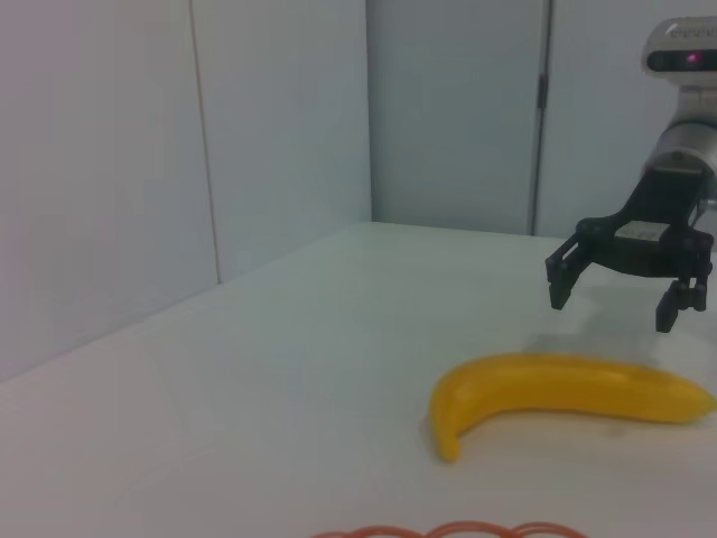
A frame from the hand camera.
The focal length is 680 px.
<question>I'm trying to tell which is farther from the camera, the point at <425, 193> or the table located at <613, 305>.
A: the point at <425, 193>
B: the table located at <613, 305></question>
<answer>A</answer>
<question>Need to know how much deeper the point at <305, 46> is than the point at <370, 334>.
A: 0.446 m
B: 0.246 m</question>
<answer>B</answer>
<question>What's the distance between the point at <698, 325> and the table located at <613, 305>?
A: 0.076 m
B: 0.118 m</question>
<answer>A</answer>
<question>Checking: how far is the point at <235, 40> from my camera right now?
A: 0.339 m
B: 1.535 m
C: 0.721 m
D: 3.268 m</question>
<answer>C</answer>
<question>Checking: how far is the point at <370, 334> from the point at <425, 193>?
A: 0.474 m
B: 0.241 m
C: 0.934 m
D: 1.840 m</question>
<answer>A</answer>
<question>I'd like the distance from the camera to the point at <174, 188>.
A: 0.661 m
B: 0.437 m</question>
<answer>A</answer>
<question>In this picture, how far from the camera is the point at <77, 194>?
A: 0.288 m
B: 0.148 m
C: 1.095 m
D: 0.562 m</question>
<answer>D</answer>
